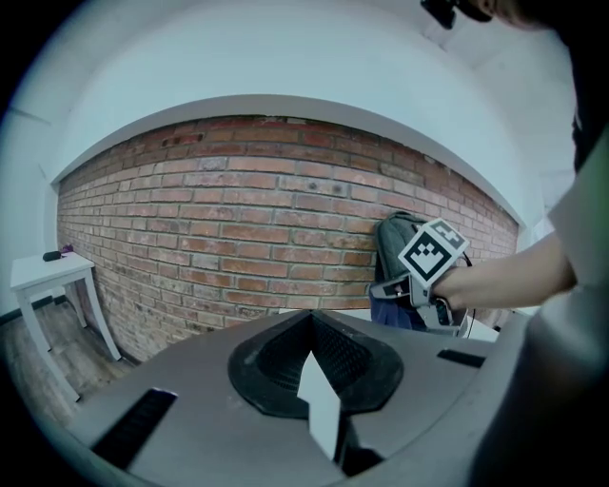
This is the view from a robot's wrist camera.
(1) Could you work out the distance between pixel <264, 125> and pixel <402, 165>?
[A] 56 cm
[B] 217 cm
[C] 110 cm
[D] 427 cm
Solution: [A]
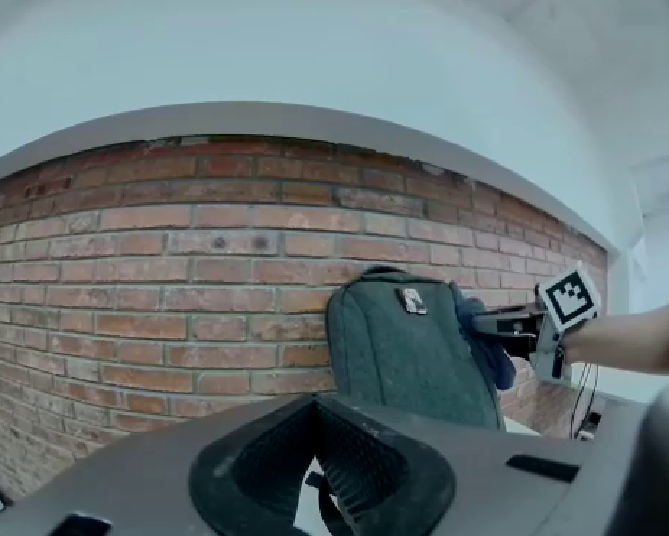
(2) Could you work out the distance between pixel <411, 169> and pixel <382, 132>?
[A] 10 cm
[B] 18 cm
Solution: [B]
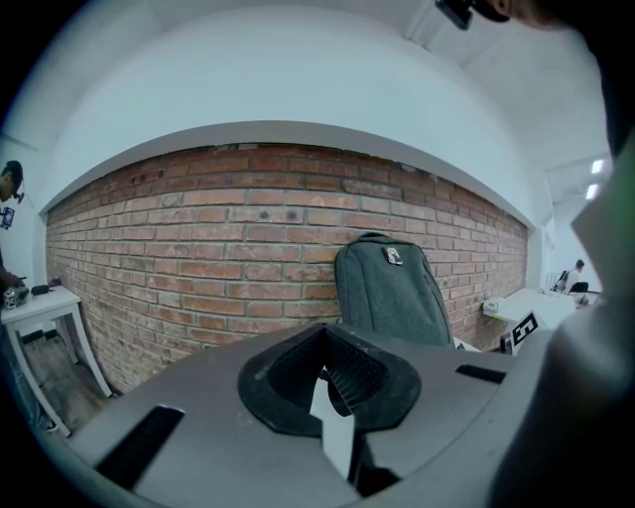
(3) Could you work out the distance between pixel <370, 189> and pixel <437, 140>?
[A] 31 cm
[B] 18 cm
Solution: [A]
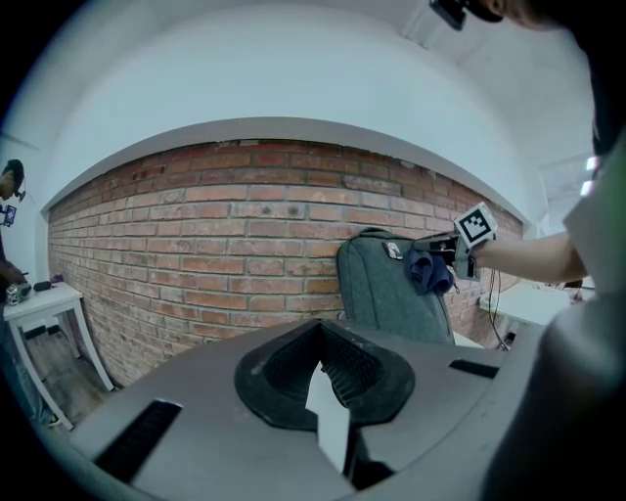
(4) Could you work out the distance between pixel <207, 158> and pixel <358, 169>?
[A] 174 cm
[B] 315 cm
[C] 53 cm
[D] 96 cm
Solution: [C]
